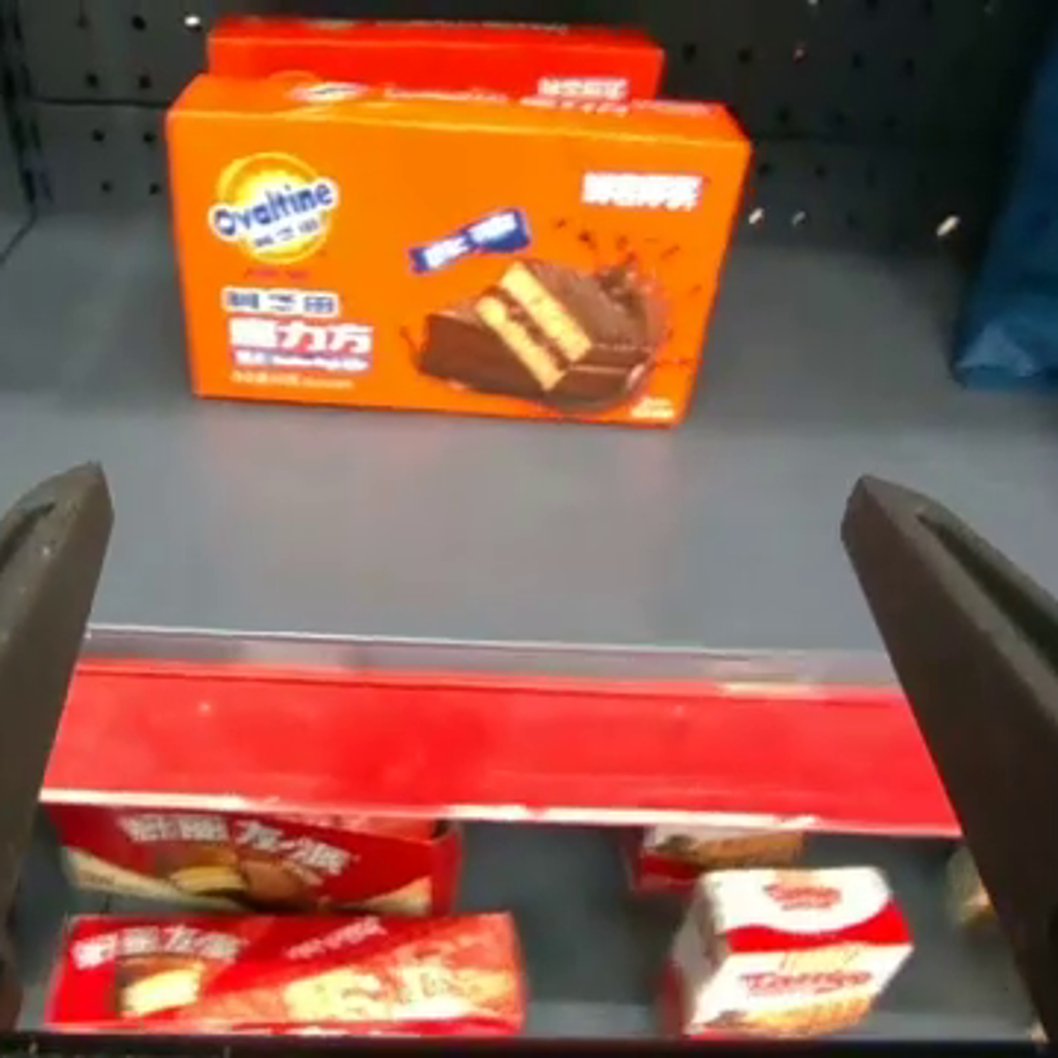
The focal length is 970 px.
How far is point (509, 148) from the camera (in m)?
0.313
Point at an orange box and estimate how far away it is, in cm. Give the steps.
Position in the image: (456, 245)
Edge pixels: (177, 236), (719, 266)
Span in pixels = sqrt((719 - 177)^2 + (266 - 236)^2) = 543 px
Real span: about 18.9 cm
Depth = focal length * real span / span in pixels = 970 * 18.9 / 543 = 33.8 cm
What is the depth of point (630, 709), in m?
0.264
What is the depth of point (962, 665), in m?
0.096
